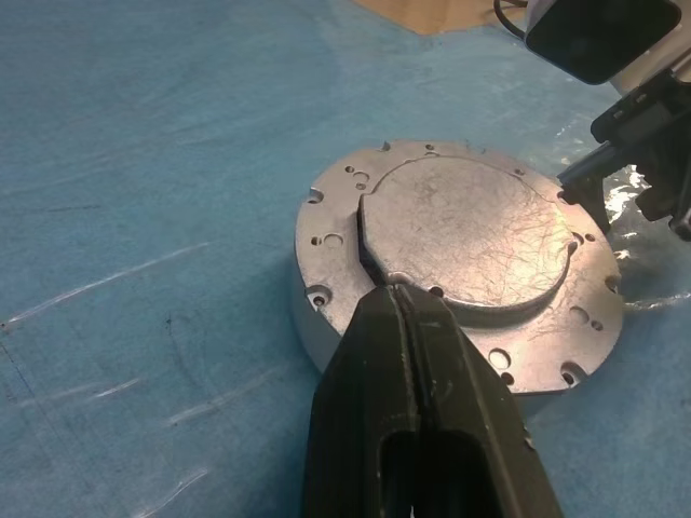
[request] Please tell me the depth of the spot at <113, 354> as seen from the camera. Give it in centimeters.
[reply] 12.4 cm
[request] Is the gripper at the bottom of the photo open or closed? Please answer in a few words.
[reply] It appears closed.
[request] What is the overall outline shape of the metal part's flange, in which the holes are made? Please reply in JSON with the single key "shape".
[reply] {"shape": "circular"}
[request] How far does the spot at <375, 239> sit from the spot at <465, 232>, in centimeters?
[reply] 2.8 cm
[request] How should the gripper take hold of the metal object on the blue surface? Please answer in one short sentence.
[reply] It should grip the opposite sides of the raised central portion firmly, as the smooth metal may slip.
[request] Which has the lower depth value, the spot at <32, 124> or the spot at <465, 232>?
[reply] the spot at <465, 232>
